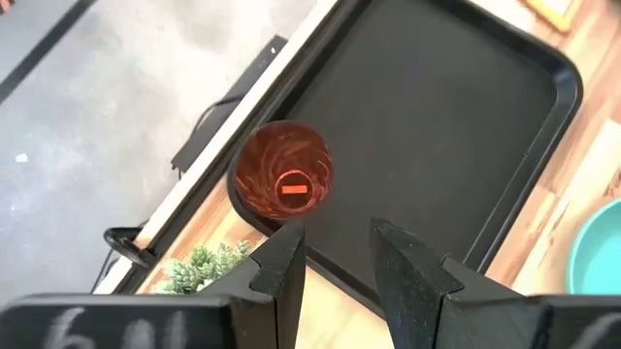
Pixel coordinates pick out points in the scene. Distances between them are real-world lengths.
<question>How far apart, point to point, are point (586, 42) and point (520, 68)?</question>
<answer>About 11.8 centimeters.</answer>
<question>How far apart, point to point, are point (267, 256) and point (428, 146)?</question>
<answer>About 41.7 centimeters.</answer>
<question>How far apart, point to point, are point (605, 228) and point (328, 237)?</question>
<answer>About 37.3 centimeters.</answer>
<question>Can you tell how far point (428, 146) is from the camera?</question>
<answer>About 44.8 centimeters.</answer>
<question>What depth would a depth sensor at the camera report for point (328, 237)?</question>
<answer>About 42.3 centimeters.</answer>
